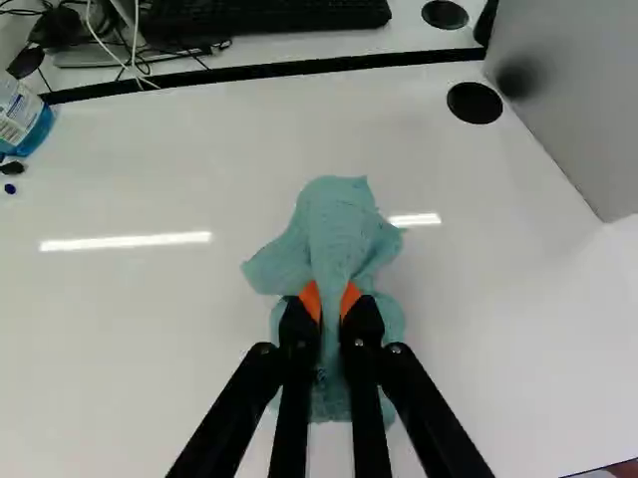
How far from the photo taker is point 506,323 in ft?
0.906

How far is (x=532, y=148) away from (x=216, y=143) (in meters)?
0.481

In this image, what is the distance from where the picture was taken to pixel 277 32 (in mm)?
427

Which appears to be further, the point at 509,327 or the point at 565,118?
the point at 565,118

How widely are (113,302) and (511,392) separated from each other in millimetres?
471

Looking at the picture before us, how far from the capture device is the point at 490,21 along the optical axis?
1.272 feet

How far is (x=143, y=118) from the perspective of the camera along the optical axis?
1.240 feet

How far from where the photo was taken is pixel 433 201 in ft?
1.077

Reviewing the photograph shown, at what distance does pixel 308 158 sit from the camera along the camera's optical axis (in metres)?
0.352

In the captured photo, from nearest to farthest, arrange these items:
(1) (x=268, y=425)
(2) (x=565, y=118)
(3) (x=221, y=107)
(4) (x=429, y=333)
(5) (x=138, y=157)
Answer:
(1) (x=268, y=425) < (4) (x=429, y=333) < (2) (x=565, y=118) < (5) (x=138, y=157) < (3) (x=221, y=107)

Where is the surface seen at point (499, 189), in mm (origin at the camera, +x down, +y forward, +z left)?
(-82, 333, -243)

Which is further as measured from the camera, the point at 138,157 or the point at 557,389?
the point at 138,157

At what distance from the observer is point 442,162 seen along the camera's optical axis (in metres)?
0.348

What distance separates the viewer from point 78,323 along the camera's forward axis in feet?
0.908

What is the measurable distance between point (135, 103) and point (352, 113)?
1.187 feet

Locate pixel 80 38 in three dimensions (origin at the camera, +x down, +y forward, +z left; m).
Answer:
(-0.378, 0.400, 0.446)

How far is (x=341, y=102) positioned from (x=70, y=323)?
0.479m

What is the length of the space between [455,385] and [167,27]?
68.3 centimetres

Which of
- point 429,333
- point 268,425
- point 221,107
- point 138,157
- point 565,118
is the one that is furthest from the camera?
point 221,107

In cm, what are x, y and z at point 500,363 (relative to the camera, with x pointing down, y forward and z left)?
(13.0, 26.1, -19.3)

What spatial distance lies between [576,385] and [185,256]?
483mm

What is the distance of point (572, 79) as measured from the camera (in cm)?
27.3
